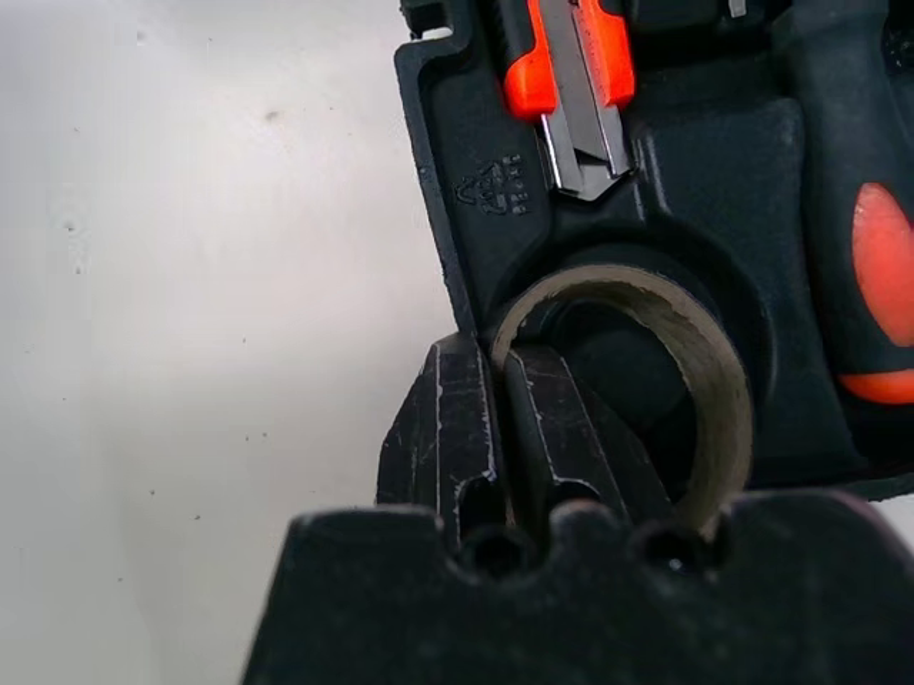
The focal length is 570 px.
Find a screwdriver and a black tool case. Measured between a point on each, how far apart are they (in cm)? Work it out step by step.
Screwdriver: pixel (569, 77), depth ≈ 12.2 cm
Black tool case: pixel (706, 214), depth ≈ 11.9 cm
Difference in the image plane ≈ 4.1 cm
Depth difference = 12.2 - 11.9 = 0.3 cm
Distance = √(difference in the image plane² + depth difference²) = √(4.1² + 0.3²) = 4.1 cm
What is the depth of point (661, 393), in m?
0.119
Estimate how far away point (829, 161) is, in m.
0.120
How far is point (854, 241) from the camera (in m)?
0.118
